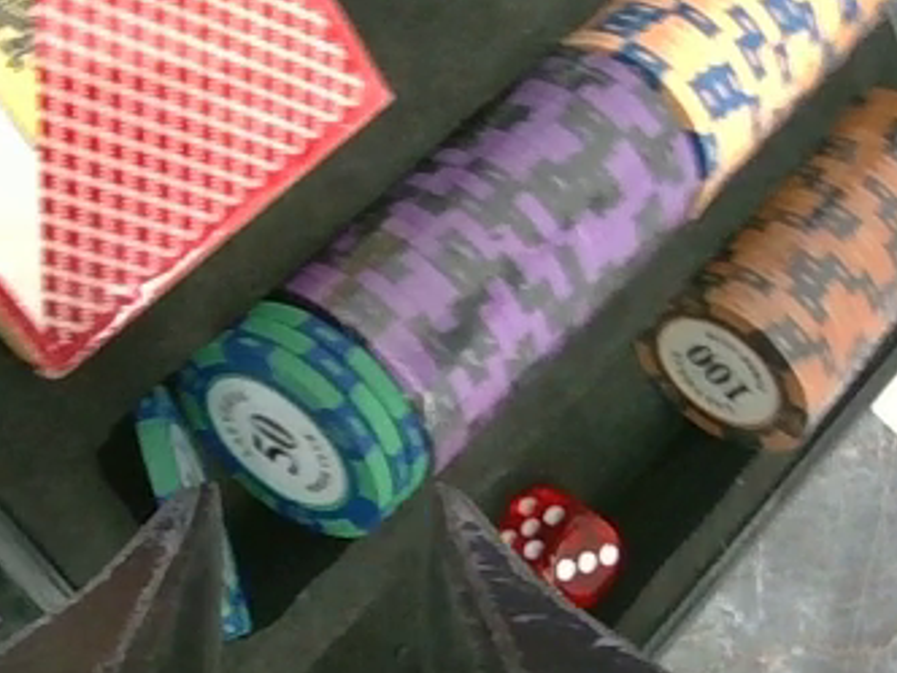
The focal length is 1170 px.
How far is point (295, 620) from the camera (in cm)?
18.2
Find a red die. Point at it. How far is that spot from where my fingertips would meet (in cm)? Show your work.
Where the fingertips would meet: at (319, 520), depth ≈ 14.9 cm
Red die: at (557, 533), depth ≈ 21.7 cm
Forward = object depth - fingertip depth = 21.7 - 14.9 = 6.8 cm
Right of the fingertips ≈ 4.3 cm
Down from the fingertips ≈ 1.1 cm
Straight-line distance = √(forward² + right² + down²) = √(6.8² + 4.3² + 1.1²) = 8.1 cm
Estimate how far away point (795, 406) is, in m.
0.216
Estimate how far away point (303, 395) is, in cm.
16.7
